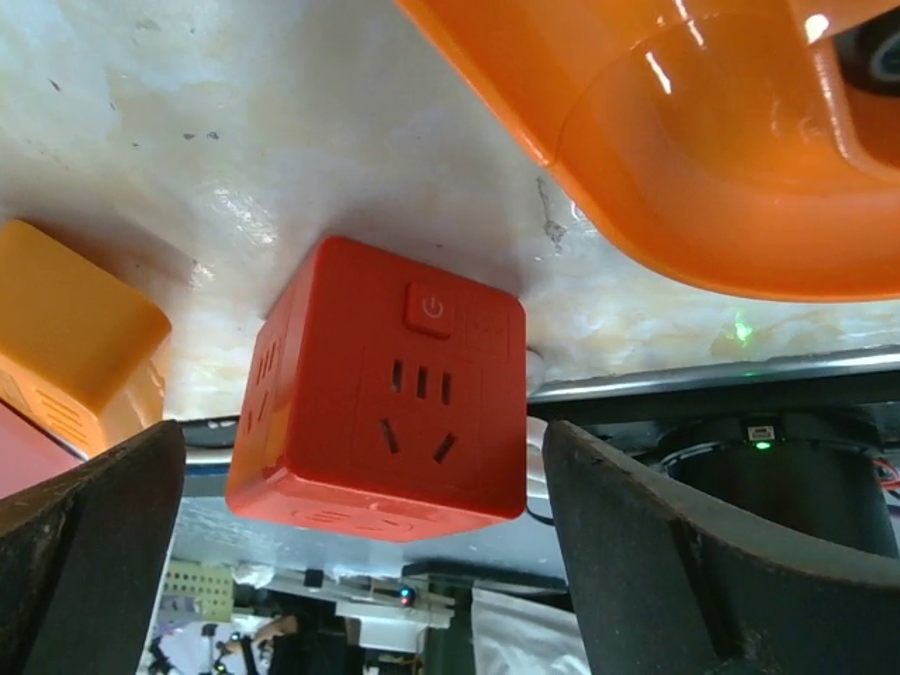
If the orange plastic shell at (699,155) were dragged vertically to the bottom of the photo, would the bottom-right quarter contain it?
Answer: yes
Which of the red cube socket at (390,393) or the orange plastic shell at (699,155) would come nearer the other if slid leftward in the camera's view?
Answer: the orange plastic shell
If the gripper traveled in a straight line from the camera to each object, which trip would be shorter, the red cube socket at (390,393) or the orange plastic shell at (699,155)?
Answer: the orange plastic shell
